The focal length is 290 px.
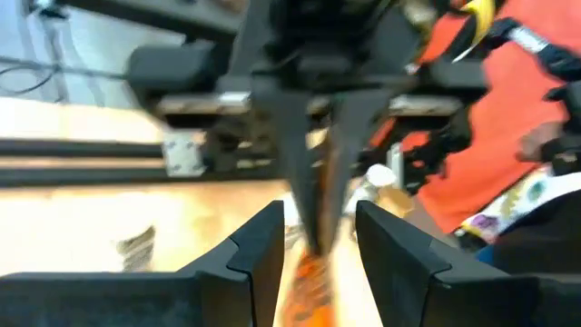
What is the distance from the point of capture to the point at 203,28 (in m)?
0.646

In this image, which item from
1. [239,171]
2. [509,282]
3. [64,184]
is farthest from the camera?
[239,171]

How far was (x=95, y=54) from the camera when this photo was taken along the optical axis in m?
1.920

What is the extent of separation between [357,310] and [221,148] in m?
0.315

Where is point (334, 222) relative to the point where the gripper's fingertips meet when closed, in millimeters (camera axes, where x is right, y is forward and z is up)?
(9, 28, -7)

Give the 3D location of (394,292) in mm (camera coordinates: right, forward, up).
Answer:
(26, 74, -32)

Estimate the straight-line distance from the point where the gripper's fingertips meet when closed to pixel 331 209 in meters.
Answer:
0.030

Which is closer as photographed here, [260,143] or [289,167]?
[289,167]

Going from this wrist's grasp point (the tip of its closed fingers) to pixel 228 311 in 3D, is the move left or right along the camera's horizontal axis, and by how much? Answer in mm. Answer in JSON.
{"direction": "left", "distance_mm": 21}

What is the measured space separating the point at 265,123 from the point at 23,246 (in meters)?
0.340

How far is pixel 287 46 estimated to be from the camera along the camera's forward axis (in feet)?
0.495

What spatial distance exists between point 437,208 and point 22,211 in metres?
2.122

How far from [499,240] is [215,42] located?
2.915ft

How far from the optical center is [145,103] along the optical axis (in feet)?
0.482

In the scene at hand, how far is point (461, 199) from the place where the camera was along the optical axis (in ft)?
6.117

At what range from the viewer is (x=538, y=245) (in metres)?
0.673

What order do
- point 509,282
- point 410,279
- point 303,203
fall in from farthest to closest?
point 303,203 > point 410,279 > point 509,282

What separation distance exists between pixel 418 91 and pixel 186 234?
13.69 inches

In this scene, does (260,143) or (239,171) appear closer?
(260,143)

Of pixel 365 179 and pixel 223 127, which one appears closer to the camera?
pixel 223 127

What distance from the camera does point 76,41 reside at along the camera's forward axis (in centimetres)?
193.2

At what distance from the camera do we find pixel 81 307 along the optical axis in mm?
36

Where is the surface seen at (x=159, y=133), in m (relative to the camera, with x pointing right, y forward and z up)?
(-0.234, 0.514, 0.058)

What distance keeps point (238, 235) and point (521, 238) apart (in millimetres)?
890

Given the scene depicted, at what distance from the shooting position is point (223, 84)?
16.0 centimetres

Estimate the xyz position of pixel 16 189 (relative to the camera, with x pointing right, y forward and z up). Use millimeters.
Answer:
(-336, 354, -28)

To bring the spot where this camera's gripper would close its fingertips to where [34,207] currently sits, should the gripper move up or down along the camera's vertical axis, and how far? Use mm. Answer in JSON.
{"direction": "down", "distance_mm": 30}
